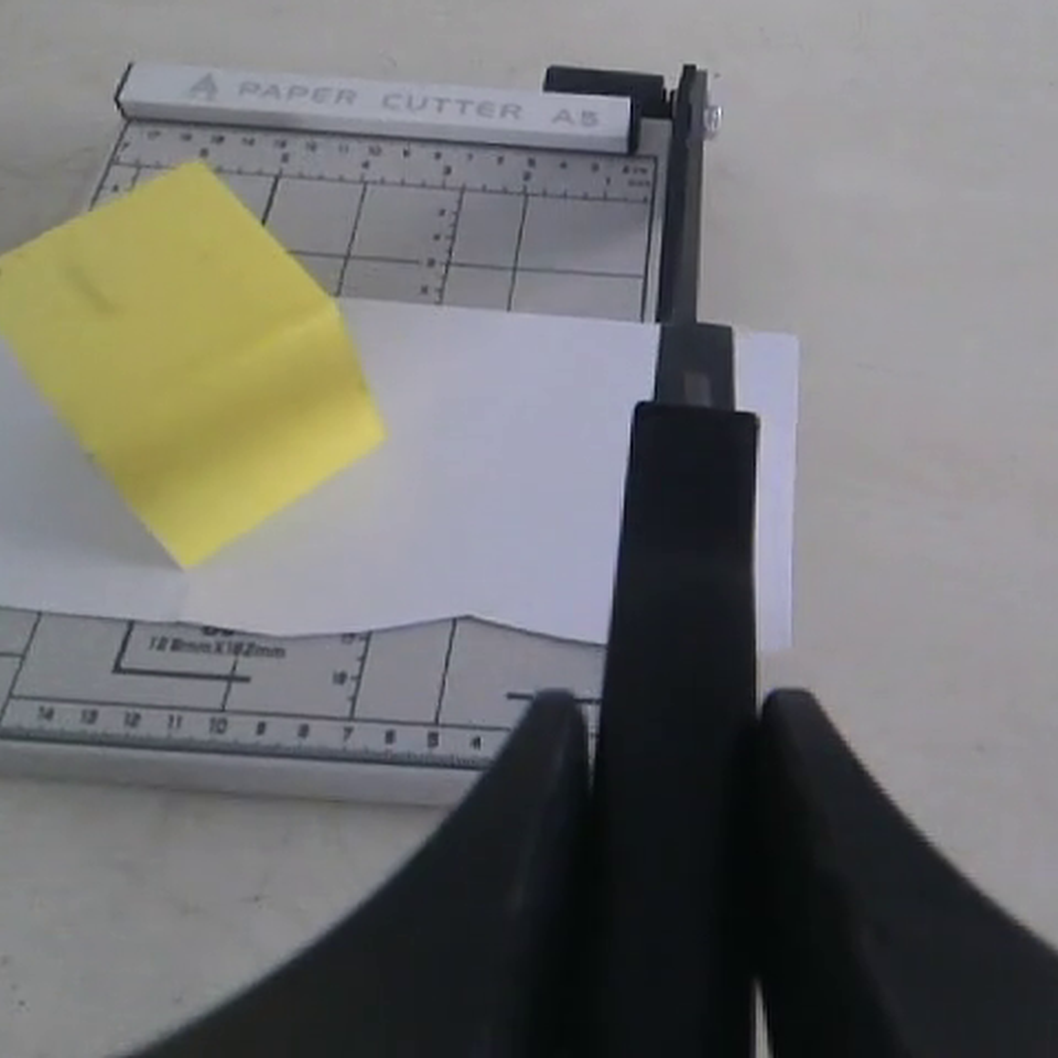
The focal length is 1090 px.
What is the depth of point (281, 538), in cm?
28.1
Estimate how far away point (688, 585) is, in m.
0.125
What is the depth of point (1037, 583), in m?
0.324
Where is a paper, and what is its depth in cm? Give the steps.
Location: (186, 351)
Edge pixels: (73, 434), (300, 267)
Size in the image = √((300 − 73)² + (434 − 267)²) = 282 px
Actual size ≈ 6.0 cm
Distance from the camera = focal length × actual size / size in the image = 1090 × 6.0 / 282 = 23.2 cm
